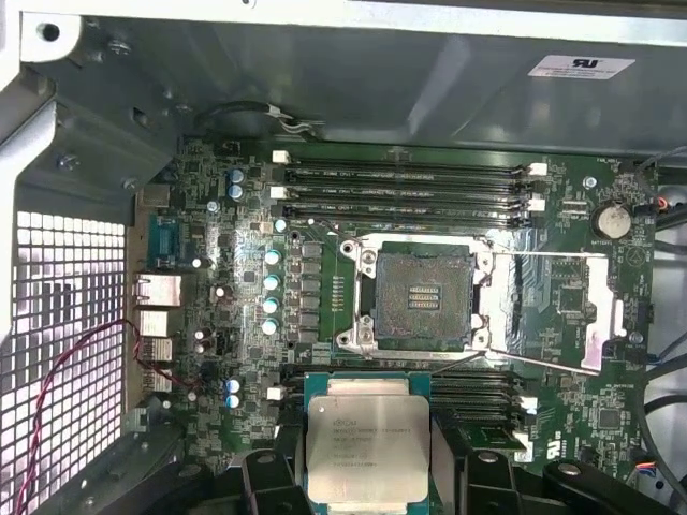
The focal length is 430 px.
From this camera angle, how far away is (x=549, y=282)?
26.2cm

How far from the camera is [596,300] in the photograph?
0.694ft

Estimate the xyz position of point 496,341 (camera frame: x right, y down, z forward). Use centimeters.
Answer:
(9.3, 4.8, 25.7)

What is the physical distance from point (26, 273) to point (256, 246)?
125mm

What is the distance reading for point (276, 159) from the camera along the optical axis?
0.784ft

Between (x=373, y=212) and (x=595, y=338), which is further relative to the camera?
(x=373, y=212)

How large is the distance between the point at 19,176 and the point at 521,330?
0.26 meters

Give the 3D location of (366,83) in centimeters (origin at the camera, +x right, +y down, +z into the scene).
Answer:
(1.0, -7.3, 17.3)

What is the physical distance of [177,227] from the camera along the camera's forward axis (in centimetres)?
25.7

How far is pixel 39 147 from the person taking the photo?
4.75 inches

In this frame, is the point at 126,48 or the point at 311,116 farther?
the point at 311,116

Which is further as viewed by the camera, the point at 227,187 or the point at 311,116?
the point at 227,187

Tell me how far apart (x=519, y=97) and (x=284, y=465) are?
0.17 metres

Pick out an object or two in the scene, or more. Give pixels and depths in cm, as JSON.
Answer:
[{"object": "cpu", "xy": [367, 449], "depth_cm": 14.3}, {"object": "metal cover plate", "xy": [553, 311], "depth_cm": 26.3}]

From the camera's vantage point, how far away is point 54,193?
153 millimetres

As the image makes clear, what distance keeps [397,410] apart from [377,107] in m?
0.14

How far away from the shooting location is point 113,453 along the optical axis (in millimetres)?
213

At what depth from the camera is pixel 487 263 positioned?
25.5 centimetres
